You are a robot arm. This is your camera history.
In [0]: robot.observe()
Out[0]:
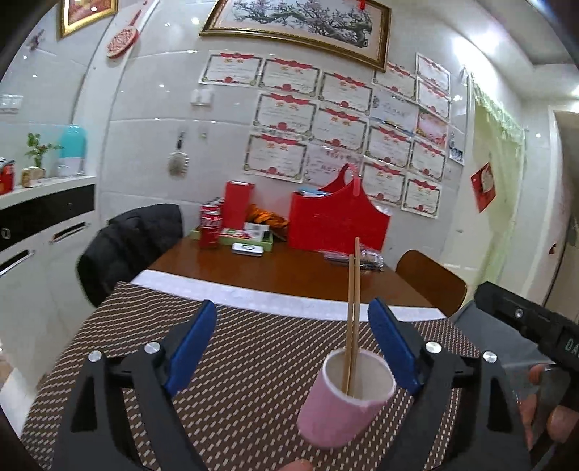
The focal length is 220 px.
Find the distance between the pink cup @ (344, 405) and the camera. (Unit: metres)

0.153

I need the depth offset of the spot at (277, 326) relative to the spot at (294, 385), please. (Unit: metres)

0.125

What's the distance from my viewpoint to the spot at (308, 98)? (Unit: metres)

0.871

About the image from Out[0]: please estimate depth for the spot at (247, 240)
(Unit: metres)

0.761

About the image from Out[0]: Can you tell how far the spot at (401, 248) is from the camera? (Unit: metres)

1.153

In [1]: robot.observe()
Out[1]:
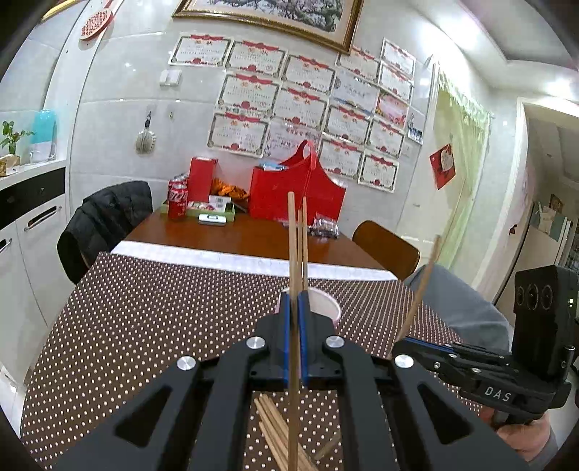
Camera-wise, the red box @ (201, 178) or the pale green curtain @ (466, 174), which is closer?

red box

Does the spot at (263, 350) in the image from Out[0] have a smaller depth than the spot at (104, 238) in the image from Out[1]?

yes

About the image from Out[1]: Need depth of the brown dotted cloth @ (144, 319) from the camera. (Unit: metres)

0.280

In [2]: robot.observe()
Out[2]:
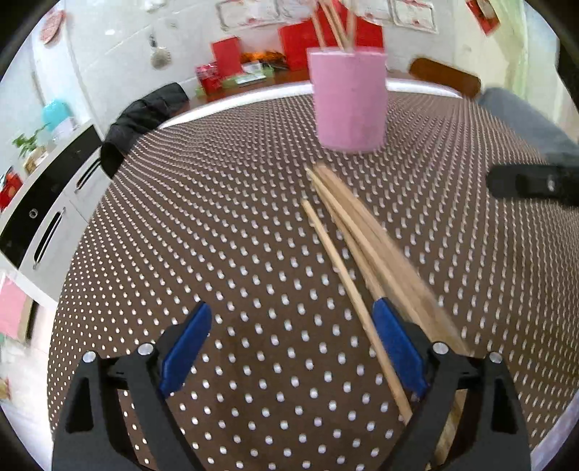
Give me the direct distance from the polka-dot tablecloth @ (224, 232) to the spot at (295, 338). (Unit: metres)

0.100

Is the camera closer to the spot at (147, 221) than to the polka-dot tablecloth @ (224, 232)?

no

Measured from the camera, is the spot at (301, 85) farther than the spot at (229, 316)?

yes

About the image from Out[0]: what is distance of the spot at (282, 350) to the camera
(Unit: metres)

0.337

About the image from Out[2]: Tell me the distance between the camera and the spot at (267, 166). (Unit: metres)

0.220

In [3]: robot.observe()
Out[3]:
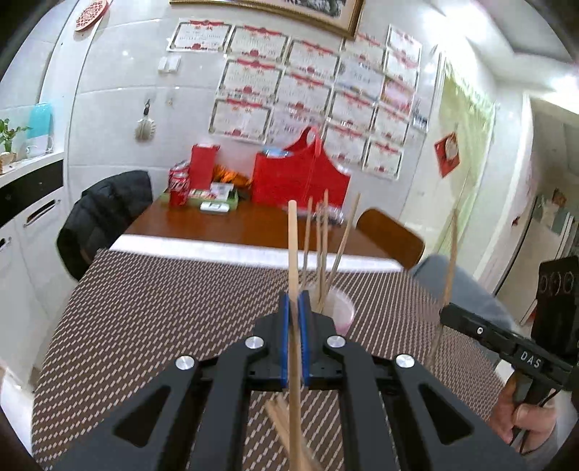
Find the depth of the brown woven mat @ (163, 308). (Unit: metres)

0.303

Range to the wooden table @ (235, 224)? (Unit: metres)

0.667

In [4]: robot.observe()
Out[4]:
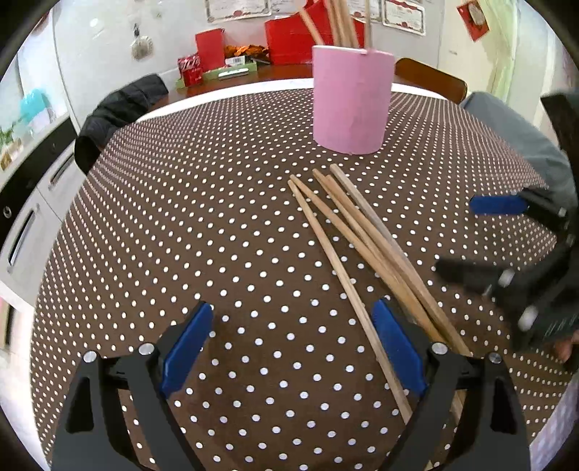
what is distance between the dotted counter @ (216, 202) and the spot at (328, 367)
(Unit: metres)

0.145

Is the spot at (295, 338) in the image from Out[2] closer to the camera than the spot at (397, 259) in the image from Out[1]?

yes

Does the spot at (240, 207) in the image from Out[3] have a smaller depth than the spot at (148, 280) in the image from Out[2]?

no

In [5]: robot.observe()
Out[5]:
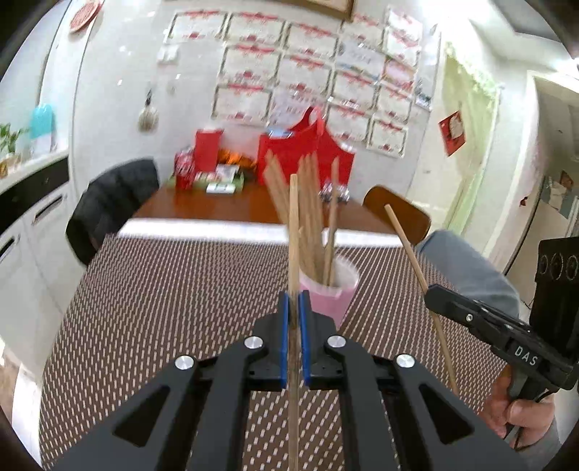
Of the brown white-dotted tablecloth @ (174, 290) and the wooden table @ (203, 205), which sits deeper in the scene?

wooden table

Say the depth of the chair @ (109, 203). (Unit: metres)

0.464

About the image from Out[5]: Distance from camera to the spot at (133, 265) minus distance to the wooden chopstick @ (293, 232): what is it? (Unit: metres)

0.189

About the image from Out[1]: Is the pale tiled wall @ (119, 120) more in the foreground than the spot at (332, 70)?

yes

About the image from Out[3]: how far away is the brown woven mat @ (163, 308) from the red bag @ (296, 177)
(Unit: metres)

0.717

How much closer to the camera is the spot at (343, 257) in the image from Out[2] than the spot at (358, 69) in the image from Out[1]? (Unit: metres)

0.776

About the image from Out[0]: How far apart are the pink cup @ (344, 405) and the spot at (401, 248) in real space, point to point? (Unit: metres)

1.160

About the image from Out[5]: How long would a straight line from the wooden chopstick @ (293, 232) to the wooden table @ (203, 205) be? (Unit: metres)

0.553

